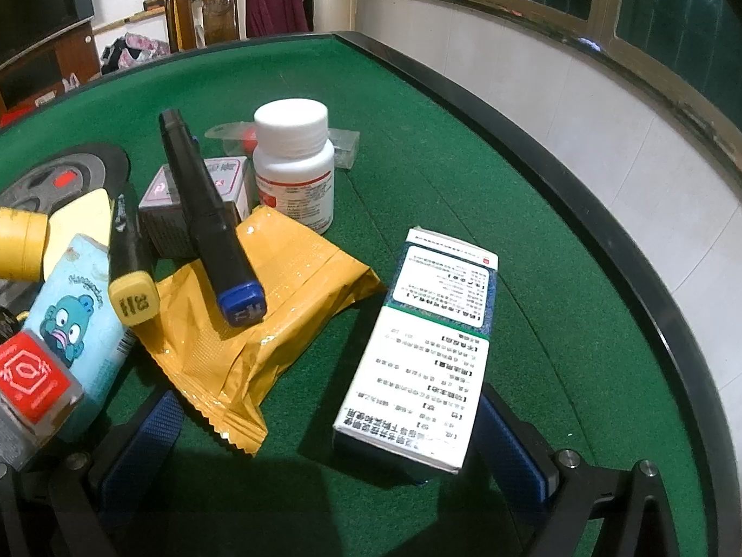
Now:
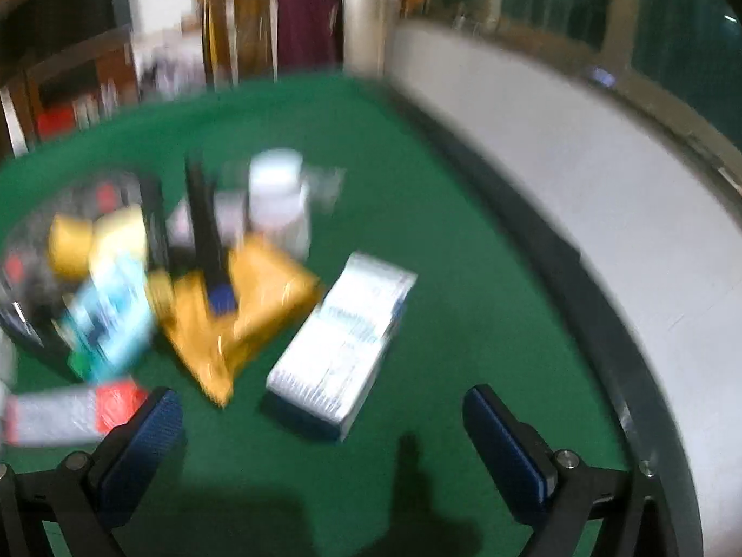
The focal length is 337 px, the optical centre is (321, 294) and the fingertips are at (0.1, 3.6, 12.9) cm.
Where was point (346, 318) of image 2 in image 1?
[430, 318]
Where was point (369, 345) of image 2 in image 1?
[473, 354]
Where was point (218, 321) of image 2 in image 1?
[235, 331]
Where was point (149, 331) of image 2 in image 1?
[121, 350]
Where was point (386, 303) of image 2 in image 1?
[477, 295]
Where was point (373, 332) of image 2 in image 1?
[473, 335]
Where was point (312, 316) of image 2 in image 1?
[381, 319]
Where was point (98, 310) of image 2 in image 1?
[51, 323]
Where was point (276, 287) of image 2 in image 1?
[311, 276]
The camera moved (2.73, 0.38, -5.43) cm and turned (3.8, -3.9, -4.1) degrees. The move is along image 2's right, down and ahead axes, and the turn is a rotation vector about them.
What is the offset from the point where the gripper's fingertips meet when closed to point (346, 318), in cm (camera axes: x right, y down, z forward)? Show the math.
Match in image 1: (430, 318)
Lens distortion: small
Corrected for the turn = (430, 318) rotated by (-3.8, 3.9, 4.1) degrees = (454, 350)
Disparity in x = 454 - 346 = 108 px
Pixels from centre = 454 - 321 = 133 px
Depth = (focal length * move right - pixels from centre * move ahead) / disparity = (337 * 2.73 - 133 * (-5.43)) / 108 = (920.01 - (-722.19)) / 108 = 1642.2 / 108 = 15.2 cm
Right of the camera = (x - centre x) * depth / focal length = (346 - 321) * 15.2 / 337 = 1.1 cm
Down from the camera = (y - centre y) * depth / focal length = (318 - 294) * 15.2 / 337 = 1.1 cm
Offset = (right, down, depth) - fingertips = (1.1, 1.1, 15.2) - (0.1, 3.6, 12.9) = (1.0, -2.5, 2.3) cm
Would the fingertips close on that exact spot? no
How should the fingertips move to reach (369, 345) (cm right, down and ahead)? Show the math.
Match in image 1: (473, 354)
Lens distortion: small
Corrected for the turn = (473, 354) rotated by (-3.8, 3.9, 4.1) degrees = (498, 392)
Disparity in x = 498 - 369 = 129 px
Pixels from centre = 498 - 321 = 177 px
Depth = (focal length * move right - pixels from centre * move ahead) / disparity = (337 * 2.73 - 177 * (-5.43)) / 129 = (920.01 - (-961.11)) / 129 = 1881.12 / 129 = 14.6 cm
Right of the camera = (x - centre x) * depth / focal length = (369 - 321) * 14.6 / 337 = 2.1 cm
Down from the camera = (y - centre y) * depth / focal length = (345 - 294) * 14.6 / 337 = 2.2 cm
Offset = (right, down, depth) - fingertips = (2.1, 2.2, 14.6) - (0.1, 3.6, 12.9) = (2.0, -1.4, 1.7) cm
Would the fingertips close on that exact spot? no
